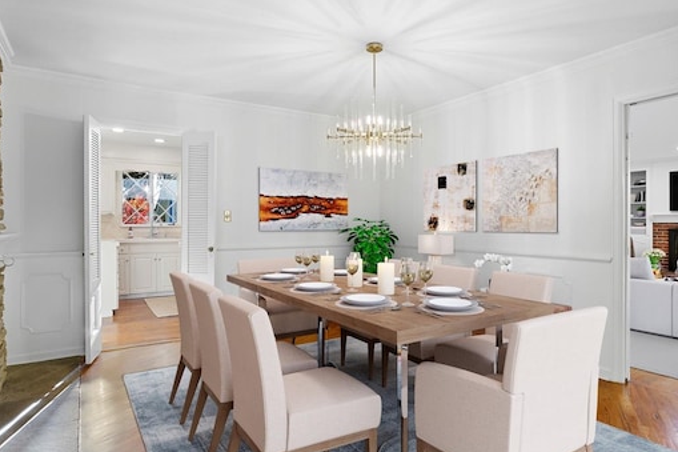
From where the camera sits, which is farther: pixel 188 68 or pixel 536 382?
pixel 188 68

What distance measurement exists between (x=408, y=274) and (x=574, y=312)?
36.9 inches

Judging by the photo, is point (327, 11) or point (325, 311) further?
point (327, 11)

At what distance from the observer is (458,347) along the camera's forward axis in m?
2.60

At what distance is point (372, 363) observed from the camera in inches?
131

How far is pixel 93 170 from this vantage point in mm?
4084

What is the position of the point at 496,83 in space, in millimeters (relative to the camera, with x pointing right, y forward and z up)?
(1444, 4131, 1306)

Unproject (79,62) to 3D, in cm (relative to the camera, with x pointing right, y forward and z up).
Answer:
(-208, 377, 131)

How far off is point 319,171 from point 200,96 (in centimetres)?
152

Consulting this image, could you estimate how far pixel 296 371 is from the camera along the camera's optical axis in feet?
7.71

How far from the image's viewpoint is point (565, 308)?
7.99 feet

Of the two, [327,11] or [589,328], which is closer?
[589,328]

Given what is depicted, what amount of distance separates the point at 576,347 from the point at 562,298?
2352 millimetres

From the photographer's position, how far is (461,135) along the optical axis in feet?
15.3

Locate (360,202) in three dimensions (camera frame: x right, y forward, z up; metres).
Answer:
(0.28, 5.76, 0.30)

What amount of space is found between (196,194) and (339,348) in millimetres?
2053

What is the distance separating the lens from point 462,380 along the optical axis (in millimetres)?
1610

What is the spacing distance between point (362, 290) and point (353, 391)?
794 mm

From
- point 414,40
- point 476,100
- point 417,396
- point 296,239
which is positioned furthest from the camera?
point 296,239

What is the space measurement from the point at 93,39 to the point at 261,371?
2.85 m

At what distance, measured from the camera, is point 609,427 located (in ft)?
8.32

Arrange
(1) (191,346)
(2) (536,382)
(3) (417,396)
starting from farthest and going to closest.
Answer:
1. (1) (191,346)
2. (3) (417,396)
3. (2) (536,382)

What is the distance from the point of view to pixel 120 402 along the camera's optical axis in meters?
3.07
